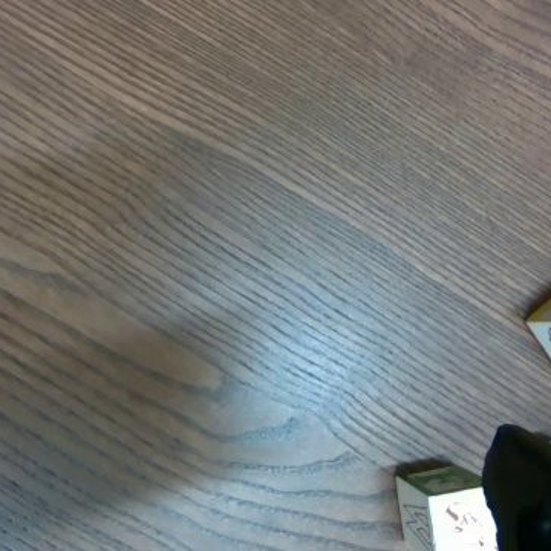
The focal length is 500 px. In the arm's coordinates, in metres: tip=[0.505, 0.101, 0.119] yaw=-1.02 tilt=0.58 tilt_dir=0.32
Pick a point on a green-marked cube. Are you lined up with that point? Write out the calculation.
Green-marked cube: at (444, 507)
Where the gripper would land: (176, 384)
Error right in the picture ≈ 0.106 m
Error up in the picture ≈ -0.045 m
Picture right, in the arm's axes = (cos(yaw), sin(yaw)) = (cos(-1.02), sin(-1.02)) = (0.523, -0.852)
Picture up, in the arm's axes = (-sin(yaw), cos(yaw)) = (0.852, 0.523)
Move = error right × picture right + error up × picture up = 0.106 × (0.523, -0.852) + (-0.045) × (0.852, 0.523) = (0.017, -0.114) m
New position = tip + move = (0.505, 0.101) + (0.017, -0.114) = (0.522, -0.013) m
Length of the move = √(0.017² + (-0.114)²) = 0.115 m
Lined up (within 0.02 m)? 0.115 ≥ 0.02, so no
